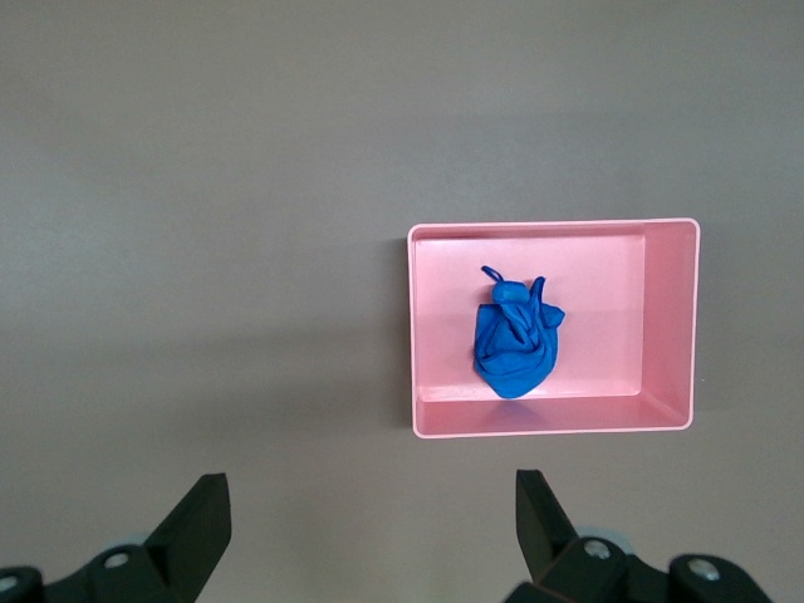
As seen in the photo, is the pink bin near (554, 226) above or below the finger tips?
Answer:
Above
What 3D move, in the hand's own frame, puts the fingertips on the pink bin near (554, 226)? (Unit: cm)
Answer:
Right by 18.4 cm / up by 10.1 cm / forward by 39.7 cm
